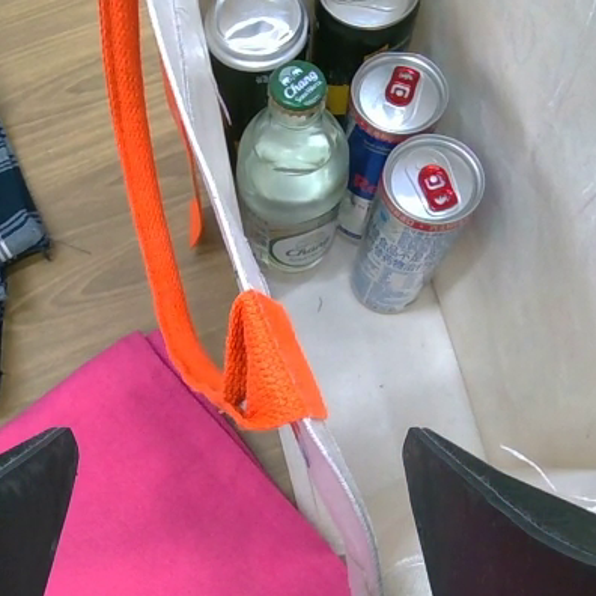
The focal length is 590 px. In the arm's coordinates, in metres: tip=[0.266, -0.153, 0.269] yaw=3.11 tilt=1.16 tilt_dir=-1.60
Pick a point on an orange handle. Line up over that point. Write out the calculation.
Orange handle: at (267, 390)
Going straight down, the gripper lands at: (259, 500)
Error right in the image ≈ 0.008 m
Error up in the image ≈ 0.014 m
Image right, in the arm's axes = (cos(yaw), sin(yaw)) = (cos(3.11), sin(3.11)) = (-1.000, 0.032)
Image up, in the arm's axes = (-sin(yaw), cos(yaw)) = (-0.032, -1.000)
Move = error right · image right + error up · image up = 0.008 · (-1.000, 0.032) + 0.014 · (-0.032, -1.000) = (-0.008, -0.014) m
Target = tip + move = (0.266, -0.153) + (-0.008, -0.014) = (0.258, -0.167) m
Distance to move = √((-0.008)² + (-0.014)²) = 0.016 m
Lined up already (within 0.02 m)? 0.016 < 0.02, so yes
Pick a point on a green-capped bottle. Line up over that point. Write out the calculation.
Green-capped bottle: at (294, 151)
Going straight down, the gripper lands at: (259, 500)
Error right in the image ≈ 0.021 m
Error up in the image ≈ 0.166 m
Image right, in the arm's axes = (cos(yaw), sin(yaw)) = (cos(3.11), sin(3.11)) = (-1.000, 0.032)
Image up, in the arm's axes = (-sin(yaw), cos(yaw)) = (-0.032, -1.000)
Move = error right · image right + error up · image up = 0.021 · (-1.000, 0.032) + 0.166 · (-0.032, -1.000) = (-0.026, -0.165) m
Target = tip + move = (0.266, -0.153) + (-0.026, -0.165) = (0.240, -0.318) m
Distance to move = √((-0.026)² + (-0.165)²) = 0.167 m
Lined up already (within 0.02 m)? 0.167 ≥ 0.02, so no
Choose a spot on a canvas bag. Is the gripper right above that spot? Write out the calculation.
Canvas bag: at (568, 346)
Going straight down, the gripper lands at: (259, 500)
Error right in the image ≈ 0.149 m
Error up in the image ≈ 0.063 m
Image right, in the arm's axes = (cos(yaw), sin(yaw)) = (cos(3.11), sin(3.11)) = (-1.000, 0.032)
Image up, in the arm's axes = (-sin(yaw), cos(yaw)) = (-0.032, -1.000)
Move = error right · image right + error up · image up = 0.149 · (-1.000, 0.032) + 0.063 · (-0.032, -1.000) = (-0.151, -0.058) m
Target = tip + move = (0.266, -0.153) + (-0.151, -0.058) = (0.115, -0.211) m
Distance to move = √((-0.151)² + (-0.058)²) = 0.162 m
Lined up (within 0.02 m)? 0.162 ≥ 0.02, so no
